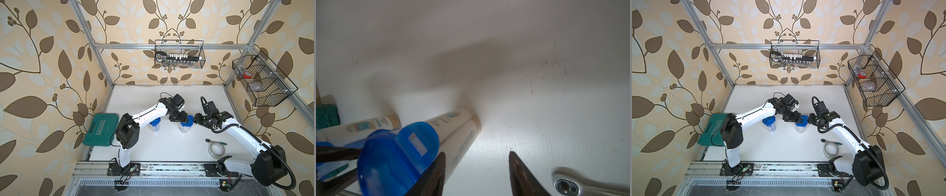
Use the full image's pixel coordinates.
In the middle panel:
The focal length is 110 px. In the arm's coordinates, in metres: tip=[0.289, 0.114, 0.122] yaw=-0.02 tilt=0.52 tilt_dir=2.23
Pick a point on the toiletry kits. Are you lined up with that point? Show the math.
Toiletry kits: at (456, 122)
Going straight down, the gripper lands at: (497, 121)
Offset right in the picture ≈ -0.054 m
Offset up in the picture ≈ 0.008 m
Picture right, in the arm's axes = (cos(yaw), sin(yaw)) = (cos(-0.02), sin(-0.02)) = (1.000, -0.020)
Picture up, in the arm's axes = (-sin(yaw), cos(yaw)) = (0.020, 1.000)
Move = offset right · picture right + offset up · picture up = -0.054 · (1.000, -0.020) + 0.008 · (0.020, 1.000) = (-0.054, 0.009) m
Target = tip + move = (0.289, 0.114) + (-0.054, 0.009) = (0.235, 0.123) m
Distance to move = √((-0.054)² + 0.009²) = 0.055 m
Lined up (within 0.02 m)? 0.055 ≥ 0.02, so no
